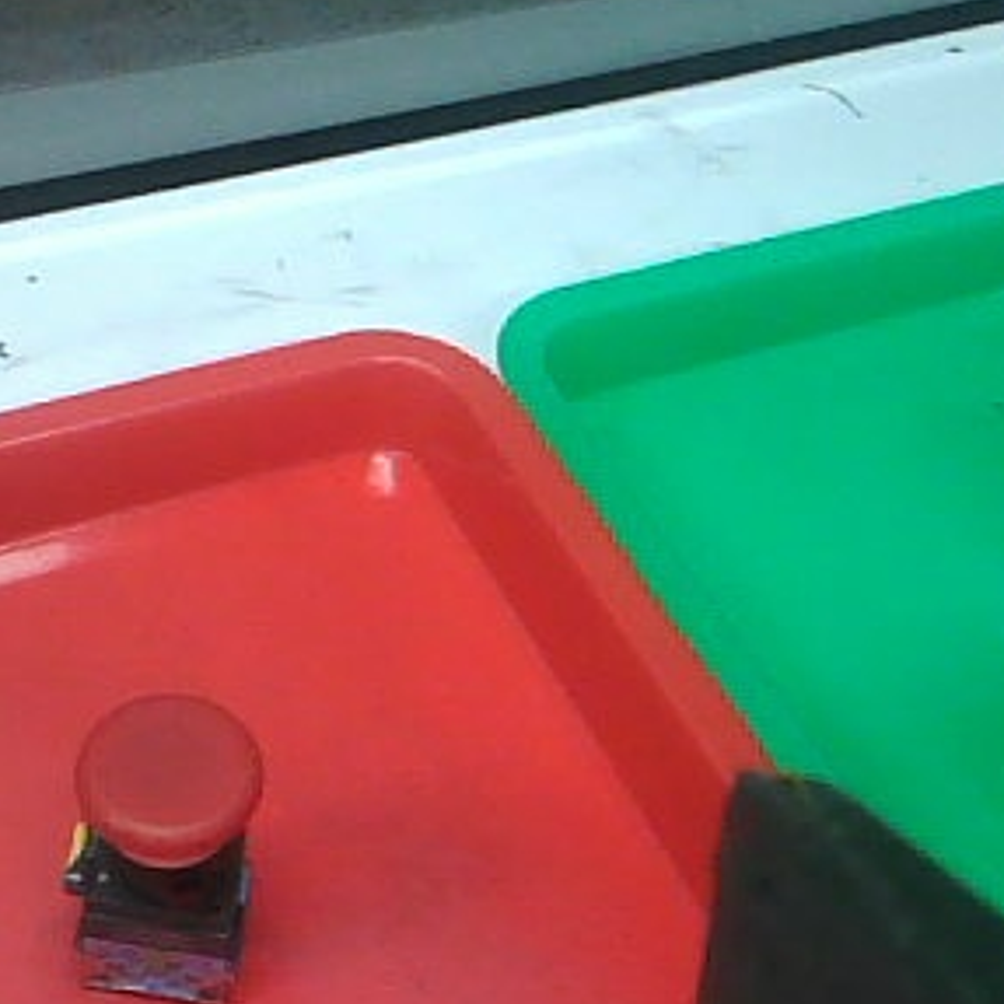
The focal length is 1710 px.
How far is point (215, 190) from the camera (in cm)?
60.7
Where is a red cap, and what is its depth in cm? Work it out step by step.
Location: (169, 771)
Edges: (106, 715), (230, 839)
Span in pixels = sqrt((230 - 106)^2 + (839 - 715)^2) = 175 px
True span ≈ 3.7 cm
Depth = focal length * true span / span in pixels = 1710 * 3.7 / 175 = 36.2 cm
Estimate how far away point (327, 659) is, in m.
0.466
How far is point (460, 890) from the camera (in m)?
0.422
